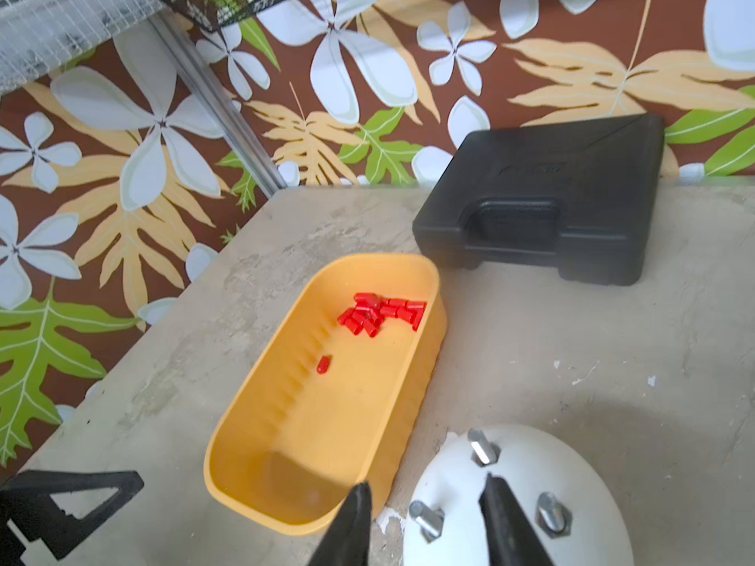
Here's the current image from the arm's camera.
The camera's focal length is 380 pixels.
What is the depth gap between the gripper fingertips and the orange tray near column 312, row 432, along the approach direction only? approx. 211mm
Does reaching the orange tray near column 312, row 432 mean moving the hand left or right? left
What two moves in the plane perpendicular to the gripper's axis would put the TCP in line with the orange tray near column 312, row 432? left by 113mm and down by 198mm
